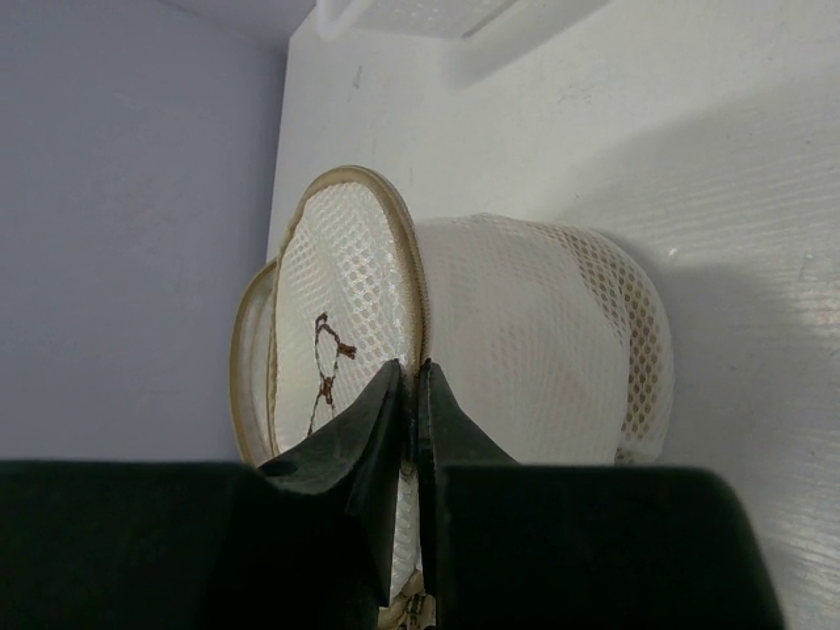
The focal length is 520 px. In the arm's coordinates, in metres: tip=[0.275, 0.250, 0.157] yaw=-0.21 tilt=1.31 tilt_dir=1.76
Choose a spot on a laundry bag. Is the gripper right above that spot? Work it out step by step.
Laundry bag: pixel (541, 322)
Where the gripper would land: (688, 395)
Error right in the picture: about -0.009 m
Error up in the picture: about 0.026 m
Picture right, in the arm's axes = (cos(yaw), sin(yaw)) = (cos(-0.21), sin(-0.21)) = (0.978, -0.208)
Picture up, in the arm's axes = (-sin(yaw), cos(yaw)) = (0.208, 0.978)
Move = error right * picture right + error up * picture up = -0.009 * (0.978, -0.208) + 0.026 * (0.208, 0.978) = (-0.003, 0.027) m
Goal = tip + move = (0.275, 0.250) + (-0.003, 0.027) = (0.272, 0.277) m
Length of the move = sqrt((-0.003)^2 + 0.027^2) = 0.027 m
Lined up (within 0.02 m)? 0.027 >= 0.02, so no
